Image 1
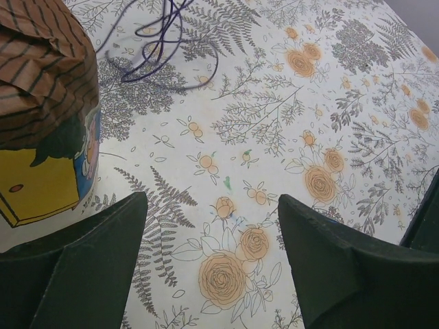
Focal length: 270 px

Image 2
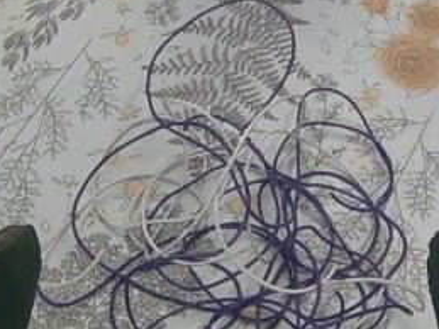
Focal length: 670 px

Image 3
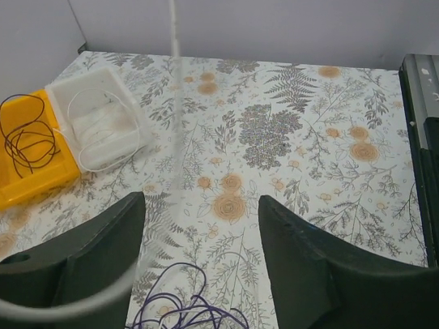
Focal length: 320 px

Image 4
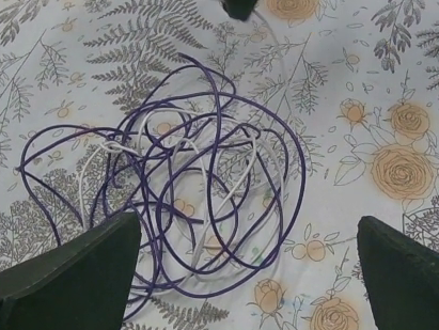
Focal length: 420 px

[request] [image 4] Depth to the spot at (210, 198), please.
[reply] In camera coordinates, the spot at (210, 198) has a depth of 26.5 centimetres.
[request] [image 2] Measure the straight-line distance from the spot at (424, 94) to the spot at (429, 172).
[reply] distance from the spot at (424, 94) to the spot at (429, 172) is roughly 5.6 centimetres
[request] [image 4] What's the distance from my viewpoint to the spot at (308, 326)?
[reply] Relative to the camera, the spot at (308, 326) sits at a depth of 22.8 centimetres.
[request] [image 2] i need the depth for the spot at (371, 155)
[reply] The spot at (371, 155) lies at roughly 39.1 centimetres from the camera.
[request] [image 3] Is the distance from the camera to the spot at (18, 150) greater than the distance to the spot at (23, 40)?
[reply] No
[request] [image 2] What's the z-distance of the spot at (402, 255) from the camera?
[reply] The distance from the camera to the spot at (402, 255) is 35.8 centimetres.
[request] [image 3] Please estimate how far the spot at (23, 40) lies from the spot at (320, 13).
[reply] The distance separating the spot at (23, 40) and the spot at (320, 13) is roughly 60.2 centimetres.
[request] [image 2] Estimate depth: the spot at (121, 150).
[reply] Along the camera's viewing axis, the spot at (121, 150) is 39.0 centimetres out.
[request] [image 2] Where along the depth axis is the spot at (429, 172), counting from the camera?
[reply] The spot at (429, 172) appears at a camera distance of 38.6 centimetres.
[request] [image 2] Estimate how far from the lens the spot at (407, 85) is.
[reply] The camera depth at the spot at (407, 85) is 41.7 centimetres.
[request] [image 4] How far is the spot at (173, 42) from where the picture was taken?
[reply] The photo places the spot at (173, 42) at a depth of 34.0 centimetres.
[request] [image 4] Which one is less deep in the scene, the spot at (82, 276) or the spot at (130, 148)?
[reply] Out of the spot at (82, 276) and the spot at (130, 148), closest to the camera is the spot at (82, 276).
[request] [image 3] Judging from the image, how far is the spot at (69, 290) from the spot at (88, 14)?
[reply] Going straight from the spot at (69, 290) to the spot at (88, 14) covers 82.6 centimetres.
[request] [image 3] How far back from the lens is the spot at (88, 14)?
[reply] The distance from the camera to the spot at (88, 14) is 73.9 centimetres.
